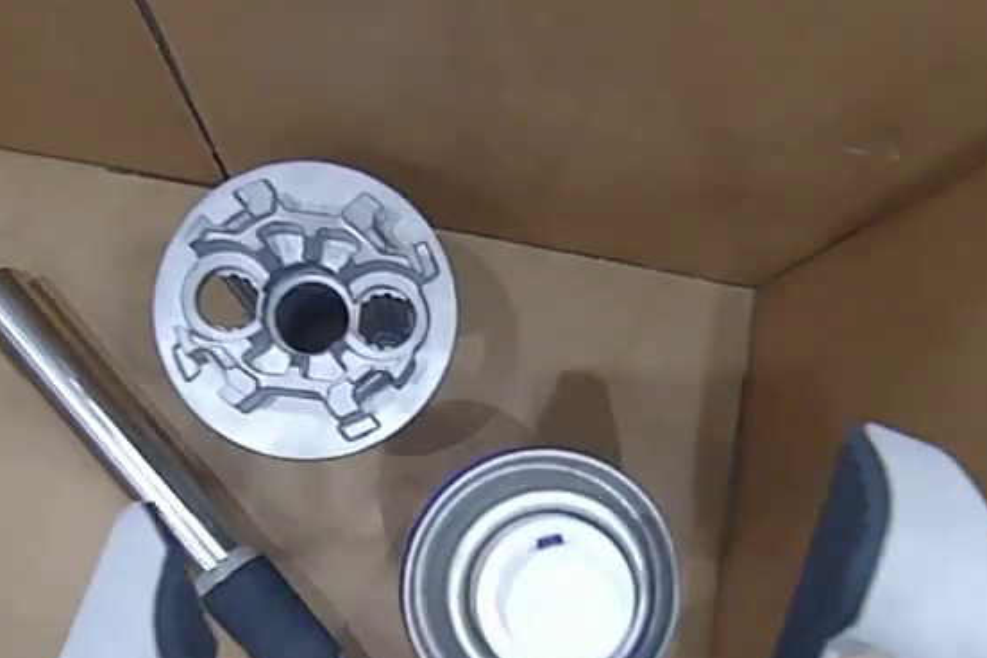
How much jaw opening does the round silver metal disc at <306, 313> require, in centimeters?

5.9 centimeters.

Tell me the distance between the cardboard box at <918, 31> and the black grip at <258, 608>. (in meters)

0.177 meters.

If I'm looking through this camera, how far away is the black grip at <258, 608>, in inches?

8.1 inches.

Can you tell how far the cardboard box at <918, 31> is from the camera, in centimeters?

11.6 centimeters.

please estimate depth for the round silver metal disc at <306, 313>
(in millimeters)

171 millimeters.

